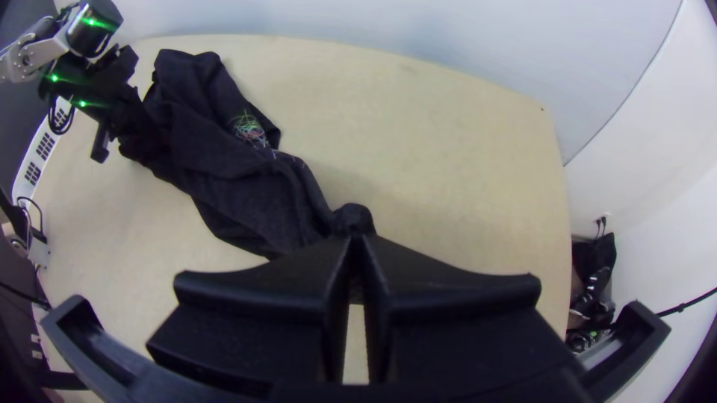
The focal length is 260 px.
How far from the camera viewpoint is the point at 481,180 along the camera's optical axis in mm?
325

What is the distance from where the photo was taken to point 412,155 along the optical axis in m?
0.340

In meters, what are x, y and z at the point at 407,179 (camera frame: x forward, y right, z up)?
(0.321, 0.061, -0.011)

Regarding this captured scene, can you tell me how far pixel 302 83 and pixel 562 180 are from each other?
470mm

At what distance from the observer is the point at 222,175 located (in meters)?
0.266

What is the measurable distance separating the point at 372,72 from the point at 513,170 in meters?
0.283

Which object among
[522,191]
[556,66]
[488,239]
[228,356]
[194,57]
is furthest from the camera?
[556,66]

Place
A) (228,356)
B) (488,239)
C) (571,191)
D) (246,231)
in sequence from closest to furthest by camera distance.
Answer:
(228,356)
(246,231)
(488,239)
(571,191)

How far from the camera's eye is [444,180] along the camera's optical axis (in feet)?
1.056

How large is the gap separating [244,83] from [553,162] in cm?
55.9

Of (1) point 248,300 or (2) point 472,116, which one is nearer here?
(1) point 248,300

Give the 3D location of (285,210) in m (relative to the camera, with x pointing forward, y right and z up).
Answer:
(0.255, -0.075, -0.041)

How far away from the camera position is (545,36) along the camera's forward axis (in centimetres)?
36.7

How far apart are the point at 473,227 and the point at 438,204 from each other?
0.054m

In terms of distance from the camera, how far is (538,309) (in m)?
0.232

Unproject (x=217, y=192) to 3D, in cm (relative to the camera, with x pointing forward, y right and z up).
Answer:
(26.6, -16.4, -2.5)

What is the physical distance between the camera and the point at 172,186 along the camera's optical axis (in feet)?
0.962

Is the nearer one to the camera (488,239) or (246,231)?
(246,231)

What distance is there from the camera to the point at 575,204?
0.799 meters

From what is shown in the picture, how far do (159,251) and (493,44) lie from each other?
2.227 feet

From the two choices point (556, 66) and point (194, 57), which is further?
point (556, 66)

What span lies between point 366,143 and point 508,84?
405 millimetres

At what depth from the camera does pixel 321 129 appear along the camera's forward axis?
13.95 inches
